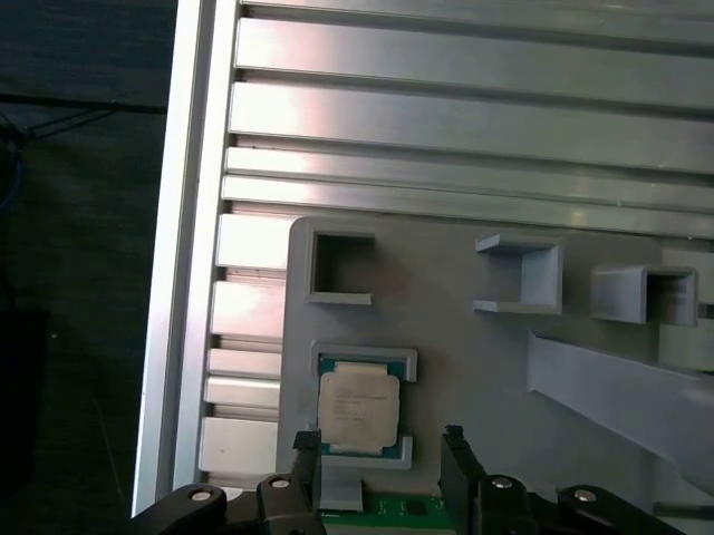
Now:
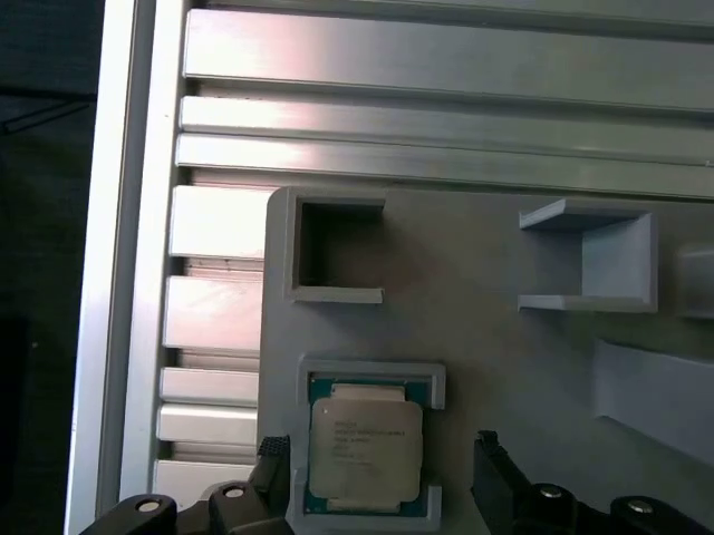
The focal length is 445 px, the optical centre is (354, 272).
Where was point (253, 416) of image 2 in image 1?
[277, 386]
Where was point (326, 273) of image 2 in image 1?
[333, 283]
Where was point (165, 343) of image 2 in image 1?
[212, 331]
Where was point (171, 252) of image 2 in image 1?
[217, 263]
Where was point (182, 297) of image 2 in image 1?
[225, 297]
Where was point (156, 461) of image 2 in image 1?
[204, 418]
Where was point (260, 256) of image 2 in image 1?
[283, 268]
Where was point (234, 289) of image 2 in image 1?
[264, 291]
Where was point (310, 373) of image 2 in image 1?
[319, 354]
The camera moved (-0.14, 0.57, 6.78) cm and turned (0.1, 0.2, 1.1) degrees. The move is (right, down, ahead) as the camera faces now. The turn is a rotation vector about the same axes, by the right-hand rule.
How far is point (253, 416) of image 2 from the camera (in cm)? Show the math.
In image 1: (277, 386)
Lens distortion: small
Corrected for the turn = (277, 386) rotated by (-0.1, -0.2, -1.1) degrees = (278, 388)
Disparity in y = 388 - 416 = -28 px
Pixels from centre = 388 - 272 = 116 px
Depth = (focal length * move down - pixels from centre * move ahead) / disparity = (445 * 0.57 - 116 * 6.78) / (-28) = (253.65 - 786.48) / (-28) = -532.83 / (-28) = 19.0 cm
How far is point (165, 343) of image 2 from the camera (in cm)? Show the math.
In image 1: (212, 331)
Lens distortion: small
Corrected for the turn = (212, 331) rotated by (-0.1, -0.2, -1.1) degrees = (211, 335)
Disparity in x = 211 - 165 = 46 px
Pixels from centre = 211 - 354 = -143 px
Depth = (focal length * move right - pixels from centre * move ahead) / disparity = (445 * (-0.14) - (-143) * 6.78) / 46 = (-62.3 - (-969.54)) / 46 = 907.24 / 46 = 19.7 cm
